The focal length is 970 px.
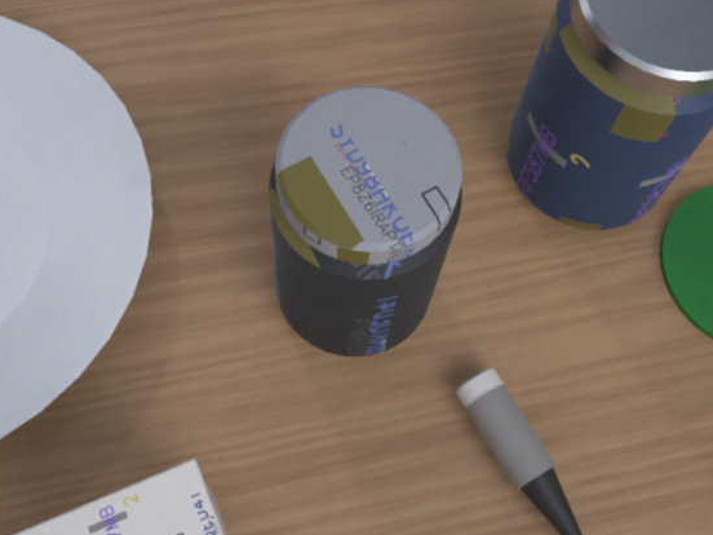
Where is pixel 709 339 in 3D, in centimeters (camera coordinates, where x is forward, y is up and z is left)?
(43.2, -3.2, -15.9)

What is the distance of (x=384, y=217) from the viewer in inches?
12.55

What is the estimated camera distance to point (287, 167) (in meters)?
0.324

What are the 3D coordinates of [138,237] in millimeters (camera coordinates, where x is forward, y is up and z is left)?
(415, 13, 92)

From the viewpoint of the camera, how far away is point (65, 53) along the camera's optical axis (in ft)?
1.465

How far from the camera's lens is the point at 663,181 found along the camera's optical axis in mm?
408

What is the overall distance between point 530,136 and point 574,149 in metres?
0.030

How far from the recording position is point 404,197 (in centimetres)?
32.2

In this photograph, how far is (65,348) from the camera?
1.309 ft

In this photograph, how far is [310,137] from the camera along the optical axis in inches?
12.94

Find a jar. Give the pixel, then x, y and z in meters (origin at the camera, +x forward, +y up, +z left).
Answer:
(362,217), at (0.318, 0.016, -0.002)

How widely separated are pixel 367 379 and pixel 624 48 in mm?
174

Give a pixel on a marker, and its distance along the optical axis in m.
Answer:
[521,454], 0.390 m

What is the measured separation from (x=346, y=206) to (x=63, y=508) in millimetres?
176

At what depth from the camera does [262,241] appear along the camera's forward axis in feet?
1.441

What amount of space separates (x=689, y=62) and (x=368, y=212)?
0.413 feet
